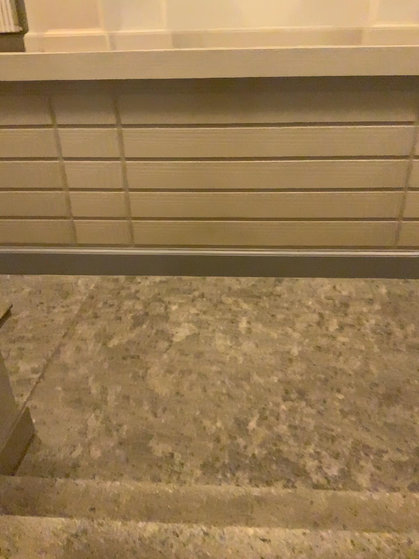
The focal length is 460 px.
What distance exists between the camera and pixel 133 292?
4.69 metres

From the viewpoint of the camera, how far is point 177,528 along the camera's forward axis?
2174 mm

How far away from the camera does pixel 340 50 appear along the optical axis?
3.98 metres

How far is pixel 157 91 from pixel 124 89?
0.97 feet

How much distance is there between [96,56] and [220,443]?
3279mm

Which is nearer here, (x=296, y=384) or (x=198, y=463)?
(x=198, y=463)

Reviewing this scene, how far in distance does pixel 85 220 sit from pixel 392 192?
3.07 m

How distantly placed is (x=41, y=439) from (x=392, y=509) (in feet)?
6.96

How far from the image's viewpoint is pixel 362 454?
2844 mm

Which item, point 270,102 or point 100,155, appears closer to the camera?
point 270,102

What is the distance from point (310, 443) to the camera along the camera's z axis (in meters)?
2.94

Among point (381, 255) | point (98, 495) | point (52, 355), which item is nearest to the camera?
point (98, 495)

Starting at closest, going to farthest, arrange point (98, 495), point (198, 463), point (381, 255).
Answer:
point (98, 495) < point (198, 463) < point (381, 255)

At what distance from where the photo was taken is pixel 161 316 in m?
4.28

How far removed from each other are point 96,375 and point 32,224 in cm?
207

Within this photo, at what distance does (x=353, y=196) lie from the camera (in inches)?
178

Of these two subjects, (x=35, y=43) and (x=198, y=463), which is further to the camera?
(x=35, y=43)

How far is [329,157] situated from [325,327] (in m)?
1.59

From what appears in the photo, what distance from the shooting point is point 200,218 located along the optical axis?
472cm

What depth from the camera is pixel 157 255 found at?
4.93 metres

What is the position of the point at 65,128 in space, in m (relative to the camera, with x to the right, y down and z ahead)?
(-1.34, -1.36, 4.36)

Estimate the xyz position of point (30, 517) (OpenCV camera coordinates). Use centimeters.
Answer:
(-87, 119, 226)

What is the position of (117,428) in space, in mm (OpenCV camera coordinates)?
(-600, 1021, 3070)
